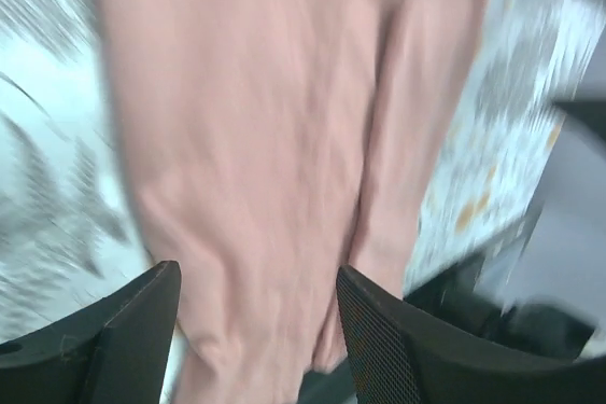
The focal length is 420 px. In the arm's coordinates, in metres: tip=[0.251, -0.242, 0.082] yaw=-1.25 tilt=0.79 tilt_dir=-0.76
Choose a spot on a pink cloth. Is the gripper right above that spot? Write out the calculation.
Pink cloth: pixel (286, 98)
Where the gripper would land: (158, 205)
Error right in the image: about 0.077 m
Error up in the image: about 0.035 m
Image right, in the arm's axes = (cos(yaw), sin(yaw)) = (cos(-1.25), sin(-1.25)) = (0.315, -0.949)
Image up, in the arm's axes = (-sin(yaw), cos(yaw)) = (0.949, 0.315)
Move = error right * image right + error up * image up = 0.077 * (0.315, -0.949) + 0.035 * (0.949, 0.315) = (0.057, -0.062) m
Target = tip + move = (0.251, -0.242) + (0.057, -0.062) = (0.308, -0.304) m
Distance to move = sqrt(0.057^2 + (-0.062)^2) = 0.084 m
Lined up (within 0.02 m)? 0.084 >= 0.02, so no
